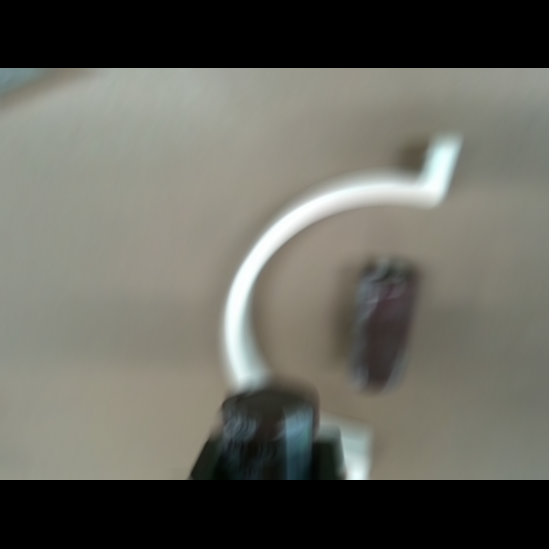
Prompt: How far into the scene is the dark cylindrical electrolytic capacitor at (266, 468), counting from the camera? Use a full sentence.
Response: In camera coordinates, the dark cylindrical electrolytic capacitor at (266, 468) has a depth of 4.8 inches.

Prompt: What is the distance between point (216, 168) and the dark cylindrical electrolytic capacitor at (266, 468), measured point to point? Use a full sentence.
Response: The 3D distance between point (216, 168) and the dark cylindrical electrolytic capacitor at (266, 468) comes to 6.0 inches.

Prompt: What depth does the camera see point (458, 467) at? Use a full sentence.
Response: As far as I can tell, point (458, 467) is 10.7 inches from the camera.

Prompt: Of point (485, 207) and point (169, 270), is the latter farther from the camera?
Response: yes

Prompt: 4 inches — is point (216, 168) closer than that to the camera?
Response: no

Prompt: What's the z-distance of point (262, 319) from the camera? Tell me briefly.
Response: The distance between the lens and point (262, 319) is 10.0 inches.

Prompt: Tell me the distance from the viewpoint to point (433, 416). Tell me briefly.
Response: The camera sees point (433, 416) at a depth of 10.3 inches.

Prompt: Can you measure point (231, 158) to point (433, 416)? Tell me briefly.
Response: From point (231, 158) to point (433, 416) it is 7.3 inches.

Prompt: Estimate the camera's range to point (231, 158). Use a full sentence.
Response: As far as I can tell, point (231, 158) is 8.9 inches from the camera.

